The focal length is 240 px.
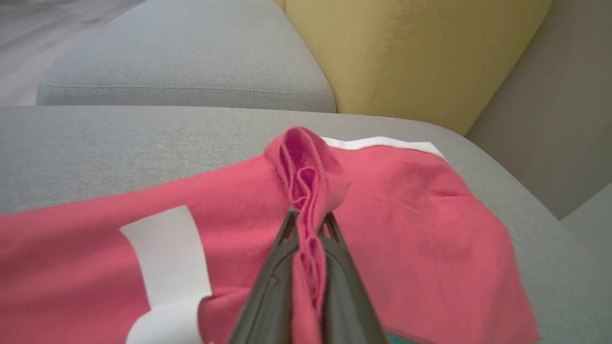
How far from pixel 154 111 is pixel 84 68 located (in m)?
0.25

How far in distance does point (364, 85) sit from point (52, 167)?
455 mm

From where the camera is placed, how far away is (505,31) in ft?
1.23

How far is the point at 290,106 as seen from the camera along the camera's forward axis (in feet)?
1.50

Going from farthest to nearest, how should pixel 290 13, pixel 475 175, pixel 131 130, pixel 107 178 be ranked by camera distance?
pixel 290 13 > pixel 475 175 > pixel 131 130 > pixel 107 178

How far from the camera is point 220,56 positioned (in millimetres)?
454

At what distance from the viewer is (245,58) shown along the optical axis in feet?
1.54

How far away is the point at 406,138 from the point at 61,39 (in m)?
2.10

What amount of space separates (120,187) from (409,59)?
43.9 centimetres

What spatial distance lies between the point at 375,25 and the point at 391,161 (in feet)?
1.12

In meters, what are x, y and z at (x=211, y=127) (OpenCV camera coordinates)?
(-0.103, -0.069, 0.254)

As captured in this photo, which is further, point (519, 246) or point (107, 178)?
point (519, 246)

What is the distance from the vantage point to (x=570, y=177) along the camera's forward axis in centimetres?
37.8

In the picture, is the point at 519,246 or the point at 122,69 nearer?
the point at 519,246

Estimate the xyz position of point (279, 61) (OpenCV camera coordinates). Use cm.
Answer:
(-5.6, -27.4, 49.4)

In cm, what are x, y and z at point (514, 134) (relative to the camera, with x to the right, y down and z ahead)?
(41.9, -11.5, 46.0)

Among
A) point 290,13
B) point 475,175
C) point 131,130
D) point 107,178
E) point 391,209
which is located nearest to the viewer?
point 391,209

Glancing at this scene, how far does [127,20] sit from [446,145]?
754 mm

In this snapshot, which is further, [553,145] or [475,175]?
[553,145]

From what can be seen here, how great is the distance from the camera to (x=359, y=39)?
43.9 cm

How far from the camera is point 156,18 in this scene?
559 mm

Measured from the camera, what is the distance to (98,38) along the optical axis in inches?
17.69

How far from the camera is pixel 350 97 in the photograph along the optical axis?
0.49 meters
